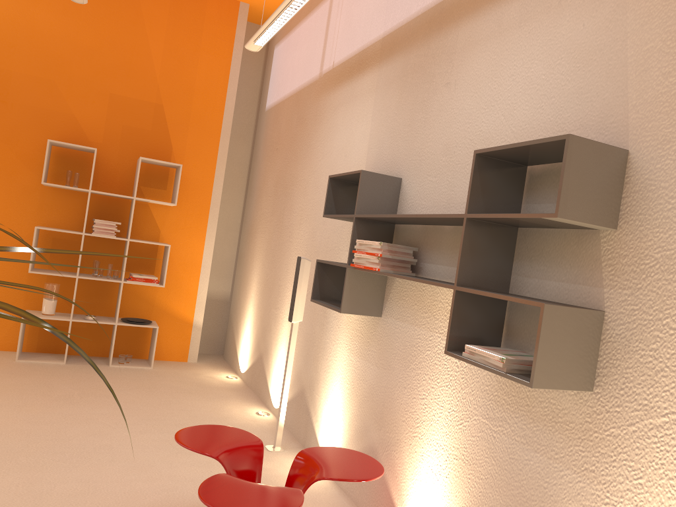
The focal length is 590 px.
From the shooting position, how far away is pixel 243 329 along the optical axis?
19.7 ft

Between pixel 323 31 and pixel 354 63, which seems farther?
pixel 323 31

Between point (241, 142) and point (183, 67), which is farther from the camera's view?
point (241, 142)

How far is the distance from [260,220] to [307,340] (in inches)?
79.6

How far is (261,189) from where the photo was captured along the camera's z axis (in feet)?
19.9

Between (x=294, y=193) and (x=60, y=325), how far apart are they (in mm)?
2698

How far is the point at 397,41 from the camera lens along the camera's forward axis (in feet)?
11.7

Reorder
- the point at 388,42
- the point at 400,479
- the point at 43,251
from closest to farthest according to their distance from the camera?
the point at 43,251
the point at 400,479
the point at 388,42

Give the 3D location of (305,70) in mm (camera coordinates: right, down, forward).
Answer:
(-285, -1626, 5214)

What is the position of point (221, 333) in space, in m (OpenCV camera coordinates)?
(-1.36, 0.93, 6.81)

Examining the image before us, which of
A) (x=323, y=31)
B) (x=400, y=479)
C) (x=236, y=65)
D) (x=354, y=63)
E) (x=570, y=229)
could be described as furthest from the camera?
(x=236, y=65)

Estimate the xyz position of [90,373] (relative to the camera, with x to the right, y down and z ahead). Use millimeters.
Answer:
(-2183, 1064, 5169)

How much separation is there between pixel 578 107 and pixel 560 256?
545mm

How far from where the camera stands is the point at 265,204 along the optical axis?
230 inches

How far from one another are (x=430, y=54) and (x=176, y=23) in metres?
3.72

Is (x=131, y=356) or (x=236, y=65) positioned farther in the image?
(x=236, y=65)

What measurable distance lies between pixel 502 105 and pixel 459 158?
13.4 inches

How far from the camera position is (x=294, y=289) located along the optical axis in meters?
3.96

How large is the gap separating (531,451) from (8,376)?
4.27m

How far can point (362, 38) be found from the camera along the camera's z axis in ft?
13.5

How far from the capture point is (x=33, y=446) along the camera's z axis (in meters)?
3.42

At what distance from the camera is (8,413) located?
390 centimetres

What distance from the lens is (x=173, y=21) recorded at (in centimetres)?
593
